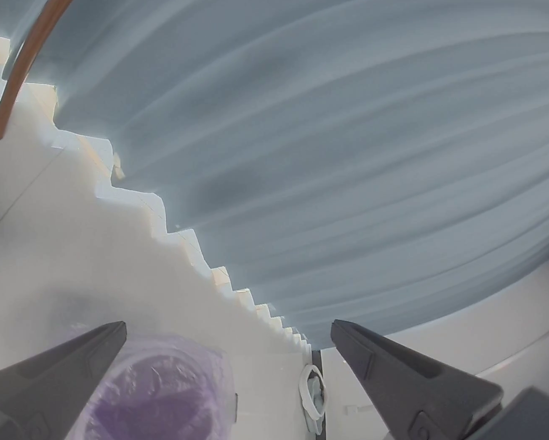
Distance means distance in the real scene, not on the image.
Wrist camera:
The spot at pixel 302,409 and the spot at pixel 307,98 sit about 1804 mm from each other.
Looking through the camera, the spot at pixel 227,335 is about 779 mm away.
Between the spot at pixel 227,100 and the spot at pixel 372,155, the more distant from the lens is the spot at pixel 372,155.
